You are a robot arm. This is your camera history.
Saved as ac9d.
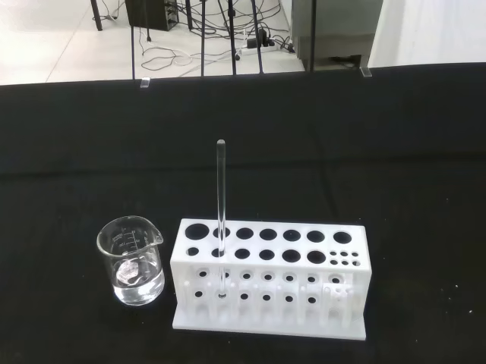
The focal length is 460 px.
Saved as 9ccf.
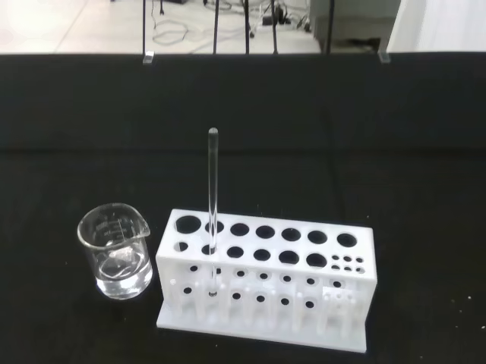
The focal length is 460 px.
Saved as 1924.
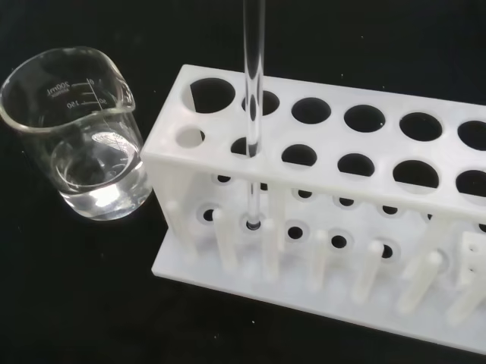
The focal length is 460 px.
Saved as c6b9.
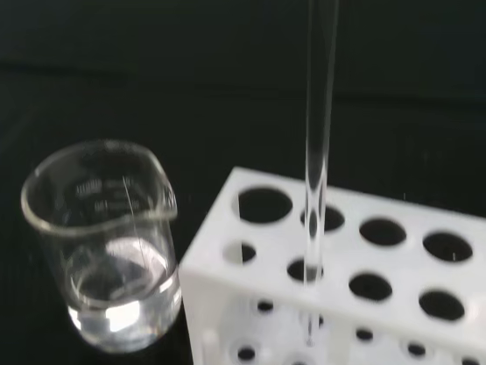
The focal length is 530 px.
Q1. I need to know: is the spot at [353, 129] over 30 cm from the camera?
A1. yes

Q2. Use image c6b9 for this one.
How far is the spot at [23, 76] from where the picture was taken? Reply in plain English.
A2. Approximately 53.6 cm.

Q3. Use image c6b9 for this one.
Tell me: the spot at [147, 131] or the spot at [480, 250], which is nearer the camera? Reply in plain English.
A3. the spot at [480, 250]

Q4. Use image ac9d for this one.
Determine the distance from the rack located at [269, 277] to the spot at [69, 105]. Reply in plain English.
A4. Roughly 65.4 cm.

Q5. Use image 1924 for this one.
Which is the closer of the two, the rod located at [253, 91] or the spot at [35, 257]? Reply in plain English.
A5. The rod located at [253, 91].

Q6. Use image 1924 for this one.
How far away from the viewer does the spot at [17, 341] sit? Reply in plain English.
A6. Looks like 28.0 cm.

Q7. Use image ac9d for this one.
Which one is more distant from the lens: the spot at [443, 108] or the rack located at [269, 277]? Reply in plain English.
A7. My answer is the spot at [443, 108].

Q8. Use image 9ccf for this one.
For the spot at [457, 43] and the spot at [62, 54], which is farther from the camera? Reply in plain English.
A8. The spot at [457, 43] is the farther one.

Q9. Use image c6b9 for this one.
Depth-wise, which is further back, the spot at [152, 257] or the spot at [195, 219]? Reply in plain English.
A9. The spot at [195, 219] sits farther back.

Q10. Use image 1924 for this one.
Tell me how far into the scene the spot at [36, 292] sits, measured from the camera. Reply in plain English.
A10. 29.7 cm or so.

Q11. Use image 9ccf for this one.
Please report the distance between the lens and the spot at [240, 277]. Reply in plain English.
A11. Somewhere near 50.1 cm.

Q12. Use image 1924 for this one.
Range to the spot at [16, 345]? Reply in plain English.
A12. I'd say 27.9 cm.

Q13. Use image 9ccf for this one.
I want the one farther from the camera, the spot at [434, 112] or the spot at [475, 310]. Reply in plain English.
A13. the spot at [434, 112]

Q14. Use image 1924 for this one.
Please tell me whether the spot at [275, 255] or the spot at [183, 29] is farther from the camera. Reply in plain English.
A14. That's the spot at [183, 29].

